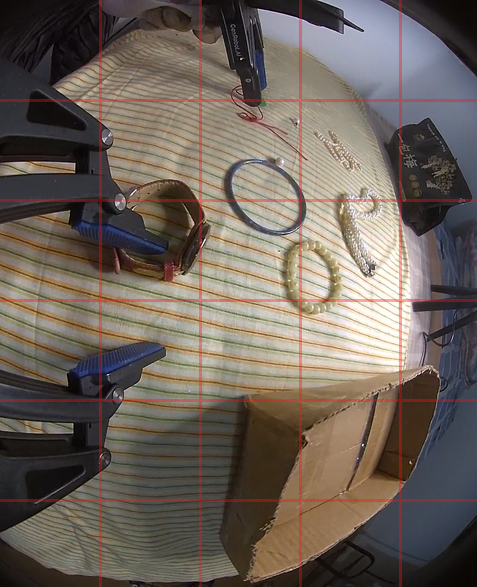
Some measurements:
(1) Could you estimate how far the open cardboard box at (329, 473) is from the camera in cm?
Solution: 15.6
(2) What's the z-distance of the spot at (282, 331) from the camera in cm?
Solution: 15.4
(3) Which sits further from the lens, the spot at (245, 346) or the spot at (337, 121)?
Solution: spot at (337, 121)
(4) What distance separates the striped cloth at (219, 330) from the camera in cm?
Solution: 13.8
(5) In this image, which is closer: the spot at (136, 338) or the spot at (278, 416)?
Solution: spot at (278, 416)
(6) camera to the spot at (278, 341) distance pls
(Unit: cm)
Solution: 15.2
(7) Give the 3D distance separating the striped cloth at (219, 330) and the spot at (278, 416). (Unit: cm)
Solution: 6.2
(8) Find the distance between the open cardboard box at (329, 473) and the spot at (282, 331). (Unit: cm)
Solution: 17.0
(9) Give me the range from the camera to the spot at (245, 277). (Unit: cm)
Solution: 14.8
